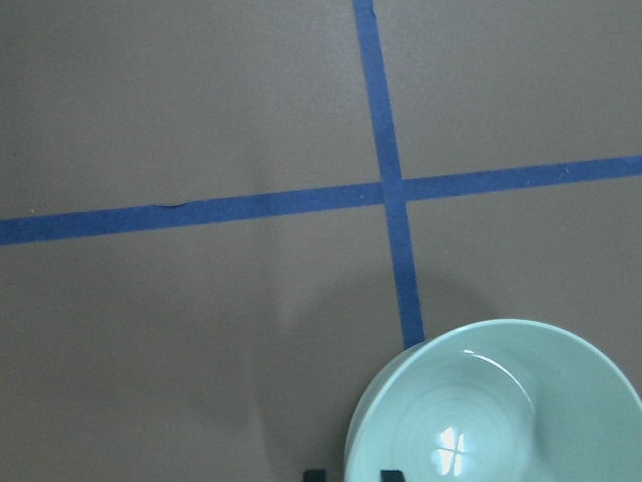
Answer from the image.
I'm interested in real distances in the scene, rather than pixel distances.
Straight-line distance, point [495, 397] to point [418, 25]: 172 millimetres.
From where the picture was taken, point [128, 196] is about 195 millimetres away.
The estimated distance from point [604, 228] to point [128, 196] is 218 millimetres.
From the lens, point [495, 397] is about 208 millimetres away.
